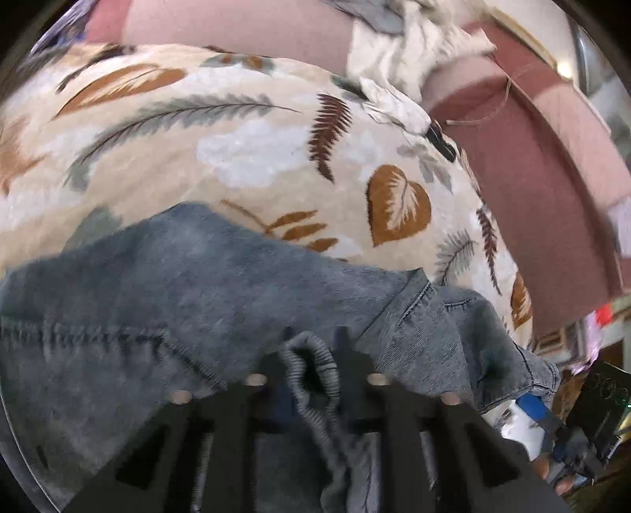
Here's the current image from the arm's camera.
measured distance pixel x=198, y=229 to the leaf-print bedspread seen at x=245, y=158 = 100 millimetres
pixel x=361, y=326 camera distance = 154 millimetres
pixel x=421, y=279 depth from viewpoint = 201 millimetres
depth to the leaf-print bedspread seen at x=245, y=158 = 192 millimetres
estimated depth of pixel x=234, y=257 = 130 millimetres
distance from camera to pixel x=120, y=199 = 125 millimetres
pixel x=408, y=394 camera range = 70 millimetres
